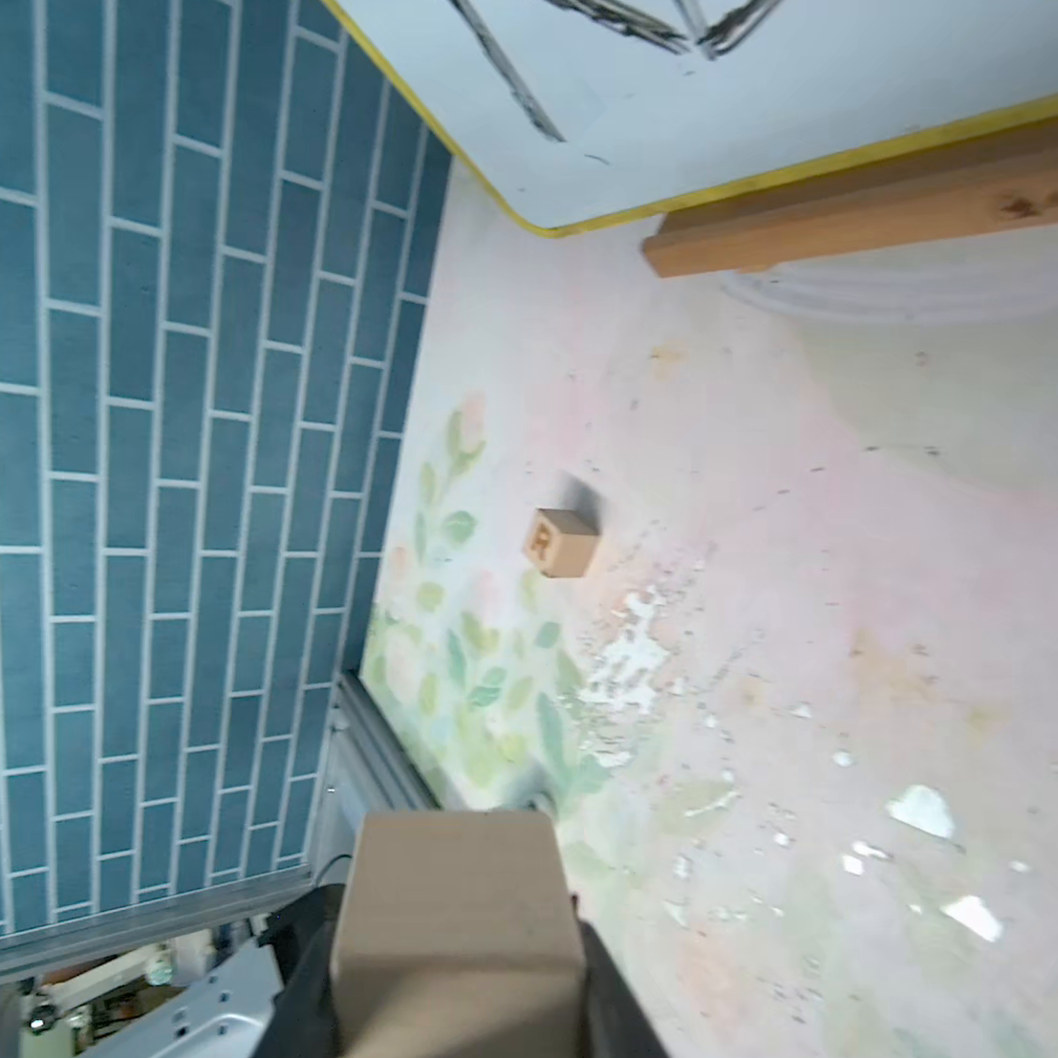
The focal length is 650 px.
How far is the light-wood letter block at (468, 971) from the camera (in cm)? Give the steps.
Actual size ≈ 3.0 cm
Endpoints: (330, 971), (587, 971)
Size in the image = 587 − 330 = 257 px
Distance = focal length × actual size / size in the image = 650 × 3.0 / 257 = 7.6 cm
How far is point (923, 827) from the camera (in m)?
0.246
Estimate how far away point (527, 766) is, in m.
0.452
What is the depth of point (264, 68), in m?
0.479
